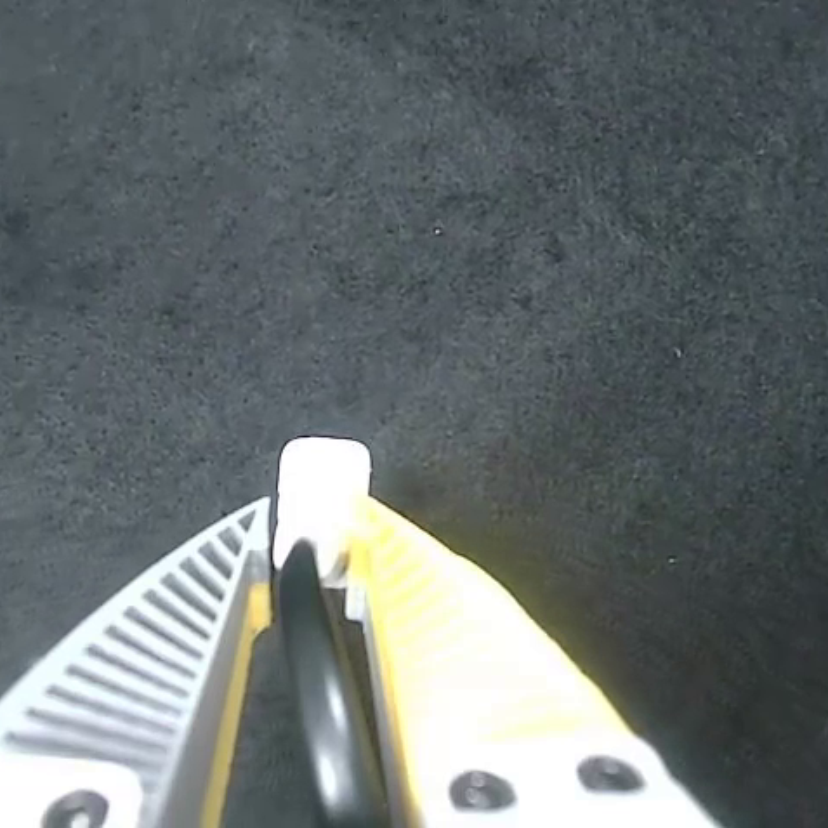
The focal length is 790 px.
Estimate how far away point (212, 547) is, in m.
0.12
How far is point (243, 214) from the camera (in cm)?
18.1
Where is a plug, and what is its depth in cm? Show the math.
Location: (320, 471)
Opposite edges: (317, 554), (327, 438)
Apparent span = √((327 − 317)² + (554 − 438)²) = 116 px
Physical span ≈ 2.0 cm
Depth = focal length × physical span / apparent span = 790 × 2.0 / 116 = 13.6 cm
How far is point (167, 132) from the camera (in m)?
0.18
